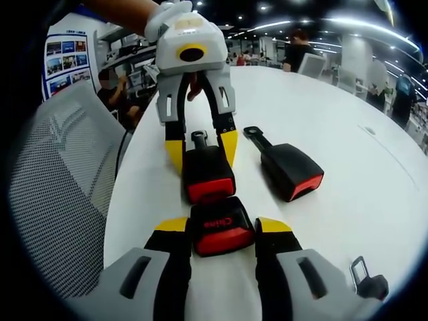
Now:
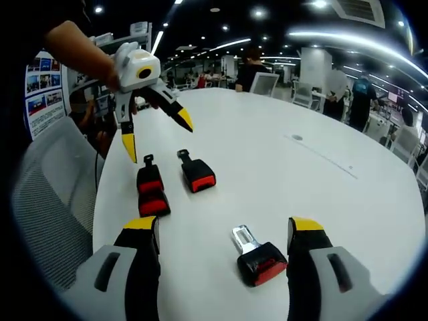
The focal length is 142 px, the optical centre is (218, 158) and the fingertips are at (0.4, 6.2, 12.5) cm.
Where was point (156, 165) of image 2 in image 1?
[214, 148]
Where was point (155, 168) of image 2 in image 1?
[212, 152]
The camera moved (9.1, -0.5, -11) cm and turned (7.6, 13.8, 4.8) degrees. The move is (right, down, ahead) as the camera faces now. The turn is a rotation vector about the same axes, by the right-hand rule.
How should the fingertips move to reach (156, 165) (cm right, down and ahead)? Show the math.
In image 1: (214, 148)
Lens distortion: too large to triangulate
Estimated depth ≈ 28.3 cm
Right of the camera ≈ -13.3 cm
Down from the camera ≈ 1.5 cm
From the fingertips = (right, down, depth) − fingertips = (-13.3, 1.5, 28.3) − (0.4, 6.2, 12.5) = (-13.7, -4.7, 15.8) cm
Between the fingers? no
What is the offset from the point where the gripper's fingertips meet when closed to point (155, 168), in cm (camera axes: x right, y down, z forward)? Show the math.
In image 1: (212, 152)
Lens distortion: too large to triangulate
Estimated depth ≈ 27.1 cm
Right of the camera ≈ -12.9 cm
Down from the camera ≈ 2.0 cm
From the fingertips = (right, down, depth) − fingertips = (-12.9, 2.0, 27.1) − (0.4, 6.2, 12.5) = (-13.3, -4.2, 14.6) cm
Between the fingers? no
